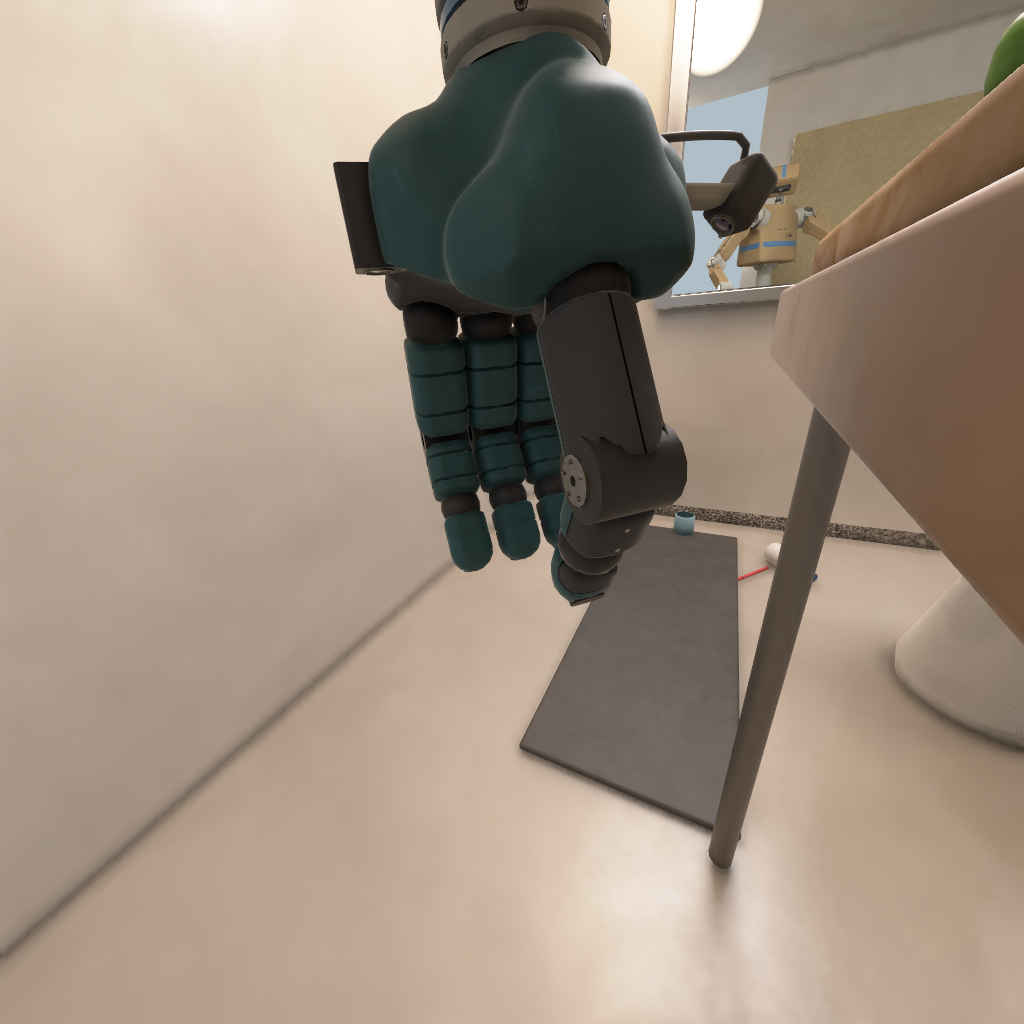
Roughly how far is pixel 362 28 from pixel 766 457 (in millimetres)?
1758

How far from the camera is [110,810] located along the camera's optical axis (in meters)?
0.712

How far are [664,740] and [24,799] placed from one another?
3.582 ft

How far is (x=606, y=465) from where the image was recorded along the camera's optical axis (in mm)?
123

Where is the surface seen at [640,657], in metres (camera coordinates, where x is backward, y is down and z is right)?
(-1.056, 0.383, 0.338)

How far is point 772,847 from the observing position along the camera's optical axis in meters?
0.677

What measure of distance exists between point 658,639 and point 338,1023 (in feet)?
3.018

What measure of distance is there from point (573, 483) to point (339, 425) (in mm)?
1036

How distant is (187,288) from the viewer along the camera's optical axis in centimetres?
71.3

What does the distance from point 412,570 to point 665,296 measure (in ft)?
4.400

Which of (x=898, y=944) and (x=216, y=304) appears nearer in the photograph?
(x=898, y=944)

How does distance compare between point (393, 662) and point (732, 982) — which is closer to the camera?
point (732, 982)

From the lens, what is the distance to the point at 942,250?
0.080 metres

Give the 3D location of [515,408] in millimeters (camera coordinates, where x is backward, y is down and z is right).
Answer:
(-230, -59, 2)

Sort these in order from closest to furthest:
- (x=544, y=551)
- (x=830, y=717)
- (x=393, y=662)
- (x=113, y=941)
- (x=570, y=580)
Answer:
(x=570, y=580), (x=113, y=941), (x=830, y=717), (x=393, y=662), (x=544, y=551)

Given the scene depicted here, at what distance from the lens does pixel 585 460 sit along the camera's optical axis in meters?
0.128

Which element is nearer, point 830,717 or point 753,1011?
point 753,1011

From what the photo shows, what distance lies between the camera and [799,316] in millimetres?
246

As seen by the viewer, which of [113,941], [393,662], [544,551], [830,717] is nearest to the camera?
[113,941]

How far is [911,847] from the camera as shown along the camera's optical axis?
2.180 ft

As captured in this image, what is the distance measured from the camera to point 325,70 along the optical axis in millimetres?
884

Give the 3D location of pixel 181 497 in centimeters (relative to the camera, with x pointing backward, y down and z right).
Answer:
(-74.6, -2.7, -61.5)

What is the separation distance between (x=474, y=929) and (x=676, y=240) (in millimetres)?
872
